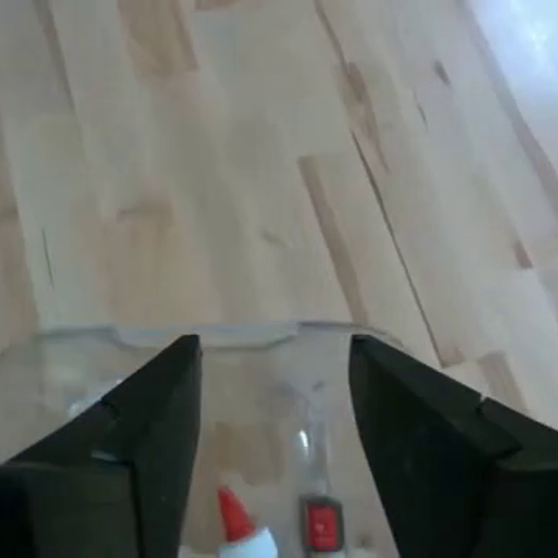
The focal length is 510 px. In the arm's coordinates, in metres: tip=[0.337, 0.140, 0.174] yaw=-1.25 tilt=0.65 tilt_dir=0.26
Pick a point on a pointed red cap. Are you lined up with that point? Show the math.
Pointed red cap: pixel (237, 524)
Spot straight below the gripper: (241, 401)
Gap right in the picture ≈ -0.003 m
Gap up in the picture ≈ -0.060 m
Picture right, in the arm's axes = (cos(yaw), sin(yaw)) = (cos(-1.25), sin(-1.25)) = (0.315, -0.949)
Picture up, in the arm's axes = (-sin(yaw), cos(yaw)) = (0.949, 0.315)
Move = gap right · picture right + gap up · picture up = -0.003 · (0.315, -0.949) + (-0.060) · (0.949, 0.315) = (-0.058, -0.016) m
New position = tip + move = (0.337, 0.140) + (-0.058, -0.016) = (0.279, 0.124) m
Distance to move = √((-0.058)² + (-0.016)²) = 0.060 m
Lined up (within 0.02 m)? 0.060 ≥ 0.02, so no
